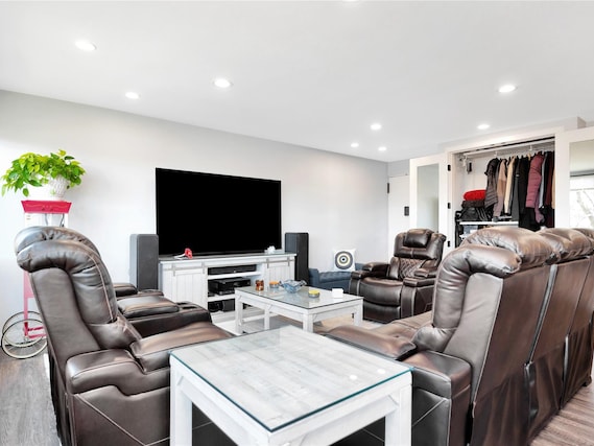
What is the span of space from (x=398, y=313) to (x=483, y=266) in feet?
8.80

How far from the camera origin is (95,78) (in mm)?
3258

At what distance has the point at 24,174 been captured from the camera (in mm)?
3271

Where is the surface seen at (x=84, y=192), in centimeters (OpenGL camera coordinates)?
(-236, 34, -397)

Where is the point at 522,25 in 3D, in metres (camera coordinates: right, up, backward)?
(1.53, 1.33, -2.30)

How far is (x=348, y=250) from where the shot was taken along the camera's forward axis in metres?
5.84

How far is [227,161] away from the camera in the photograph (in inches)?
199

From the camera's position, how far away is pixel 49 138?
12.5 feet

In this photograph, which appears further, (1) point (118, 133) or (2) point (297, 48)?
(1) point (118, 133)

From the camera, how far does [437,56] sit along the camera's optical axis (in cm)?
275

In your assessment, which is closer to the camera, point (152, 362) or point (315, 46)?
point (152, 362)

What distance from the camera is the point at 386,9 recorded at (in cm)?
217

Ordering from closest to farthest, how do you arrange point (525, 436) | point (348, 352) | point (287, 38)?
point (348, 352) < point (525, 436) < point (287, 38)

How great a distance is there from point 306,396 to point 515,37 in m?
2.78

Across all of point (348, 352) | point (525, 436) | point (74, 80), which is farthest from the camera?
point (74, 80)

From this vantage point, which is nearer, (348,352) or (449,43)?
(348,352)

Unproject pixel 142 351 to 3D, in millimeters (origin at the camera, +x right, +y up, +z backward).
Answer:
(-674, -563, -1551)

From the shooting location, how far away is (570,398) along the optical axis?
2.29 meters

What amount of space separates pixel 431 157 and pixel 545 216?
1.81 metres

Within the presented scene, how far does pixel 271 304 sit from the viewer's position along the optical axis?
340 cm

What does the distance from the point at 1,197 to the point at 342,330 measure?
3701mm

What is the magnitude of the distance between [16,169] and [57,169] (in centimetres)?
31

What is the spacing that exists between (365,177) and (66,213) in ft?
16.6
